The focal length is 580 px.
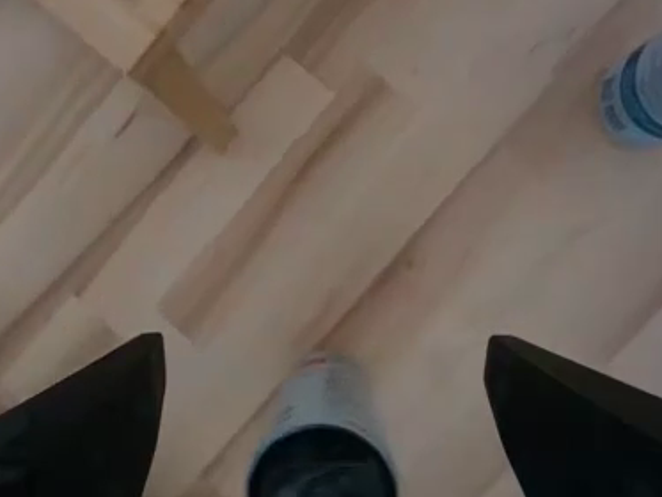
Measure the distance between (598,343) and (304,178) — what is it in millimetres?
206

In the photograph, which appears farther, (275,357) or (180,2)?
(275,357)

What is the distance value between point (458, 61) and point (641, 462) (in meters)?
0.326

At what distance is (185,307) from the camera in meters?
0.356

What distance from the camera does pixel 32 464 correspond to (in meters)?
0.056

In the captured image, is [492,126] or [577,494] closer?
[577,494]

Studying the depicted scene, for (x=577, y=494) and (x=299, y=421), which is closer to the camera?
(x=577, y=494)

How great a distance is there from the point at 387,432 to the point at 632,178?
21.4cm

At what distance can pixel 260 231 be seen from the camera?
359 millimetres

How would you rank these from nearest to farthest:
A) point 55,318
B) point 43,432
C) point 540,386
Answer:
point 43,432
point 540,386
point 55,318

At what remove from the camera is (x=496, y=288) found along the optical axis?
1.182 ft

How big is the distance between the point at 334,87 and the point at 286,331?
15.4 cm

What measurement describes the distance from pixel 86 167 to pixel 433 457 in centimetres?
28.6

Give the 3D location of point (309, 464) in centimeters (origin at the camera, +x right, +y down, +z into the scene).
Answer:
(-0.8, 7.7, 20.4)

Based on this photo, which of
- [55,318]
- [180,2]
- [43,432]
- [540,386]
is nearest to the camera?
[43,432]

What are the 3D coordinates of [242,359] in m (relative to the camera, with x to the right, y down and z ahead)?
(-0.056, 0.070, 0.356)

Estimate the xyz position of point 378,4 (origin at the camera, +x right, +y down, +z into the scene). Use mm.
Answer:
(29, -151, 362)

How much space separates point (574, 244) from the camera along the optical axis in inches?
14.21

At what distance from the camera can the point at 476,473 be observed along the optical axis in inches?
14.11

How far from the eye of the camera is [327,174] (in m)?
0.360

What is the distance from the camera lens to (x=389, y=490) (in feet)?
0.667

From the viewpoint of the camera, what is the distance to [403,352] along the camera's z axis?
1.177ft
